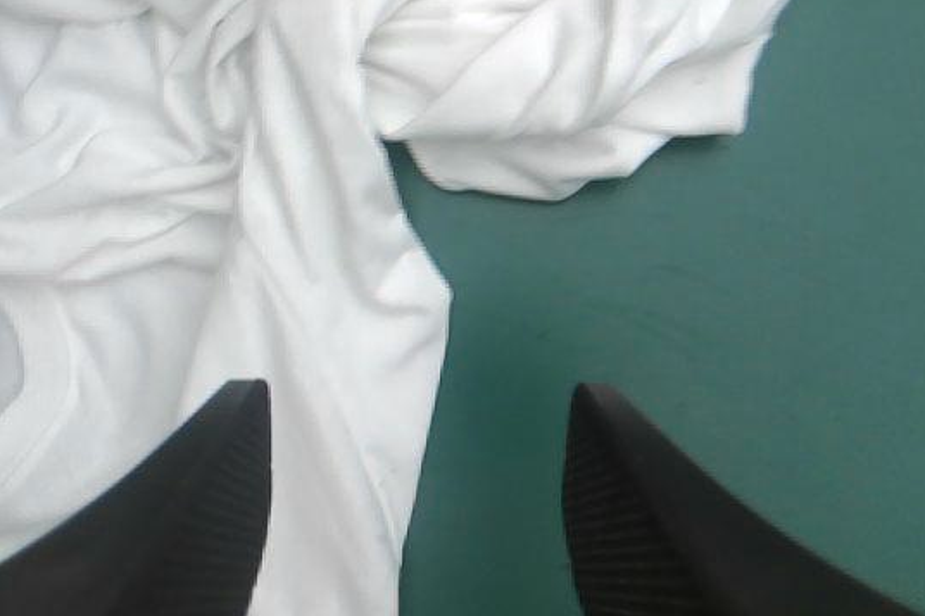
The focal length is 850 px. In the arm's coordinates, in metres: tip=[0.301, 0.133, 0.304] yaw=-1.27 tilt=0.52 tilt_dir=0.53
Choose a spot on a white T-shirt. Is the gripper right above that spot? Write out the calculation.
White T-shirt: pixel (130, 206)
Going straight down, the gripper lands at: (476, 384)
Gap right in the image: about -0.113 m
Gap up in the image: about 0.057 m
Image right, in the arm's axes = (cos(yaw), sin(yaw)) = (cos(-1.27), sin(-1.27)) = (0.296, -0.955)
Image up, in the arm's axes = (-sin(yaw), cos(yaw)) = (0.955, 0.296)
Move = gap right * image right + gap up * image up = -0.113 * (0.296, -0.955) + 0.057 * (0.955, 0.296) = (0.021, 0.125) m
Goal = tip + move = (0.301, 0.133) + (0.021, 0.125) = (0.322, 0.258) m
Distance to move = sqrt(0.021^2 + 0.125^2) = 0.127 m
Lined up (within 0.02 m)? 0.127 >= 0.02, so no
